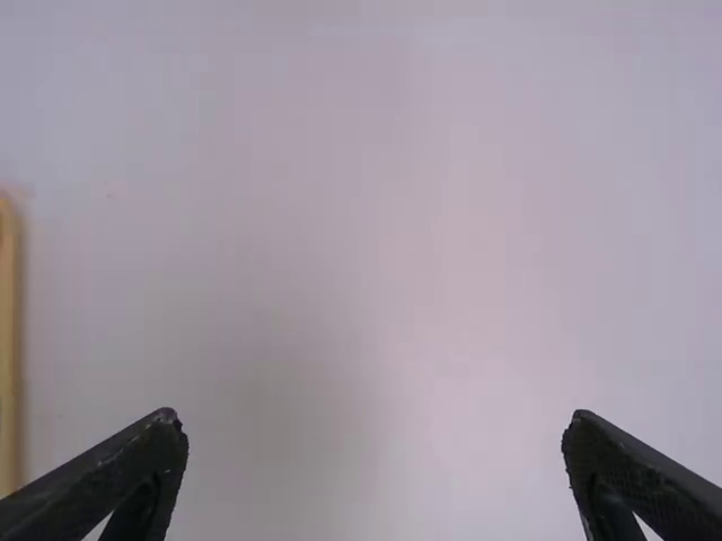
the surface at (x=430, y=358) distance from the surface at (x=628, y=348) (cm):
11.7
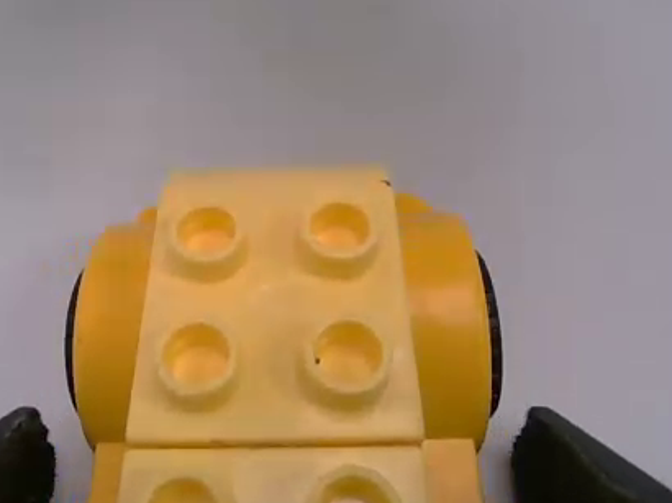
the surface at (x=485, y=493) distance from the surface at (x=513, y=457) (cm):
0.8
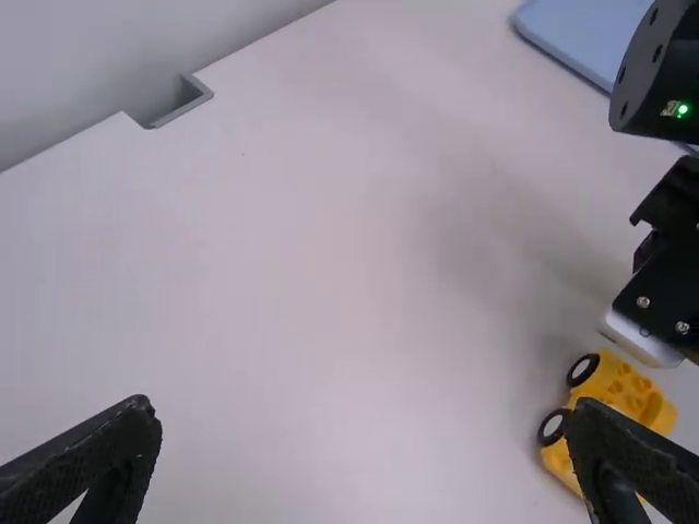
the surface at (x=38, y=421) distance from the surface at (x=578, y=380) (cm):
32.2
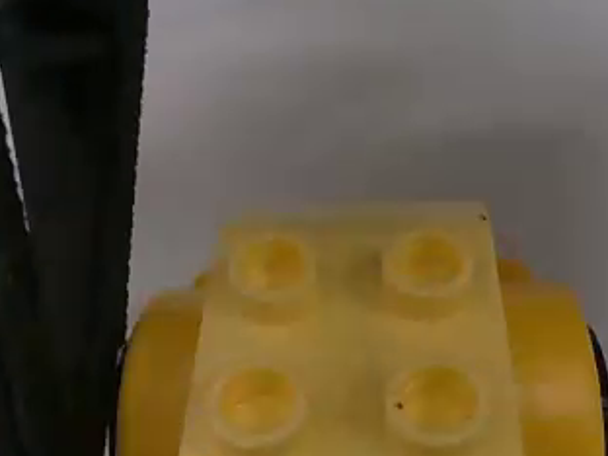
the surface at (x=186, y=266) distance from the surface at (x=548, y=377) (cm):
8.7
